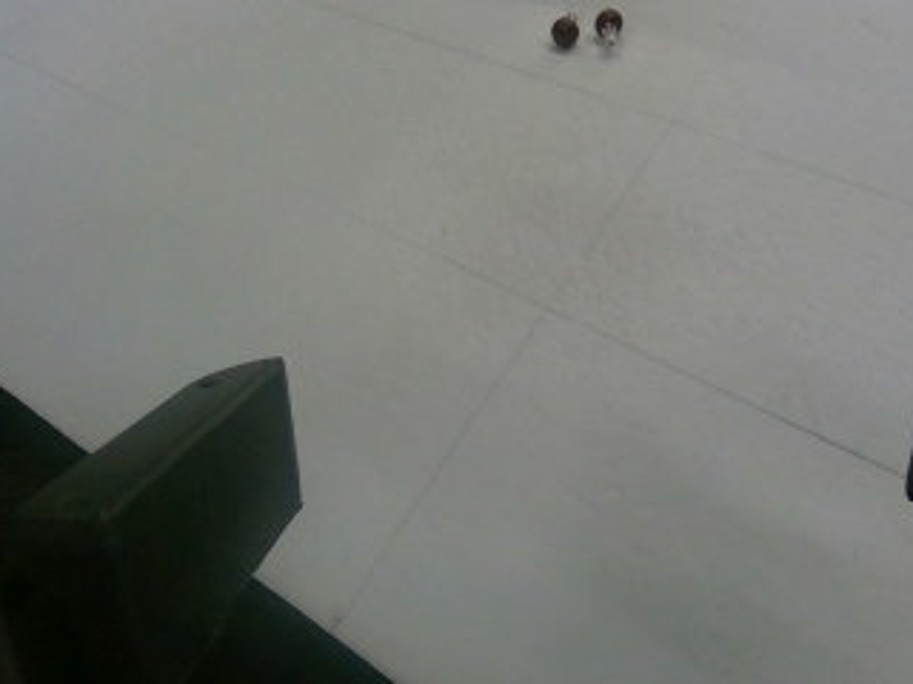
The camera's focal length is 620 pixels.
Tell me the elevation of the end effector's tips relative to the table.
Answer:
6.9 cm
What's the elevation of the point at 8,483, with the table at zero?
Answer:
0.0 cm
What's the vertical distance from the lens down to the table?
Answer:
17.2 cm
